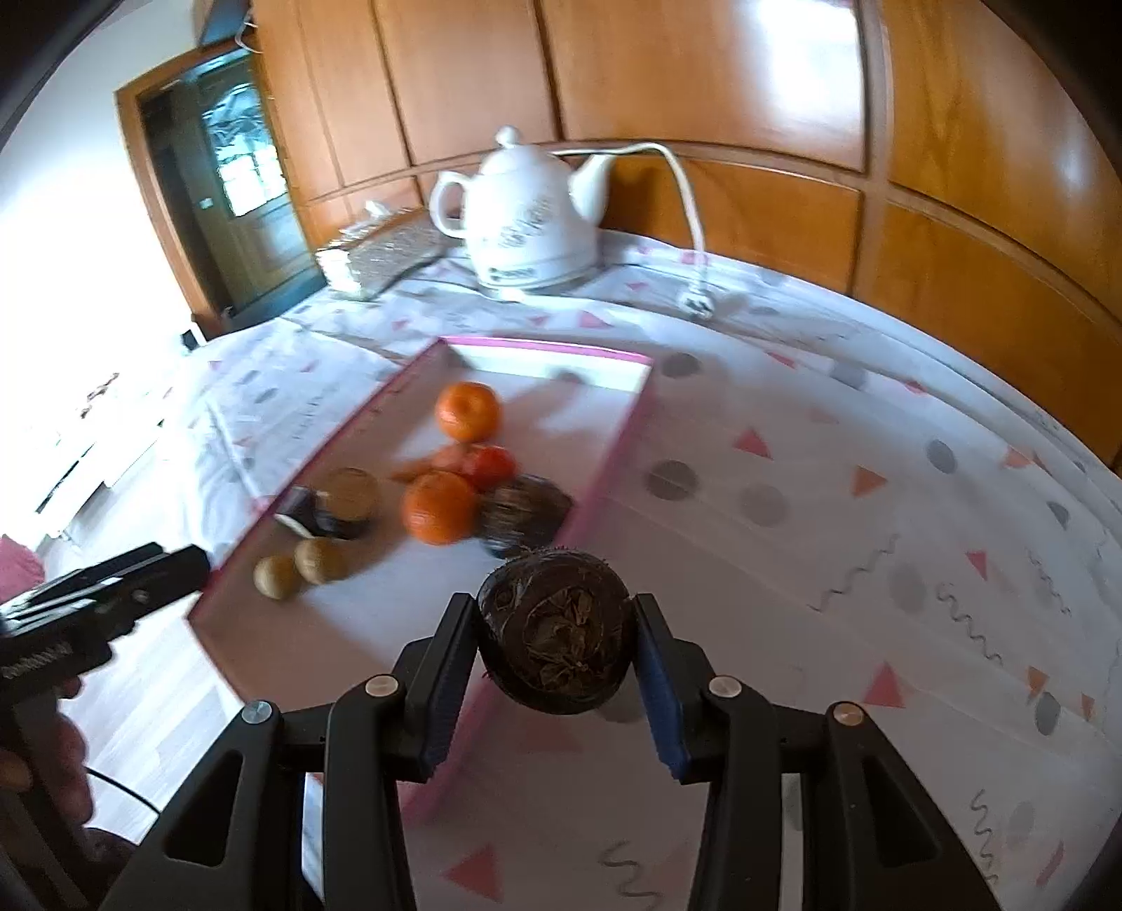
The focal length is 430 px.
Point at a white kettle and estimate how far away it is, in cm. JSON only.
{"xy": [531, 216], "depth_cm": 37.1}
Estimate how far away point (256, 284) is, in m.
3.025
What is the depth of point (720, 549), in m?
0.208
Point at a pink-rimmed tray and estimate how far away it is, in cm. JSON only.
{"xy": [570, 400], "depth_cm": 29.8}
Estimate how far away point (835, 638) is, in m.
0.167
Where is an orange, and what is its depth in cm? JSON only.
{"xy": [438, 504], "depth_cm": 20.9}
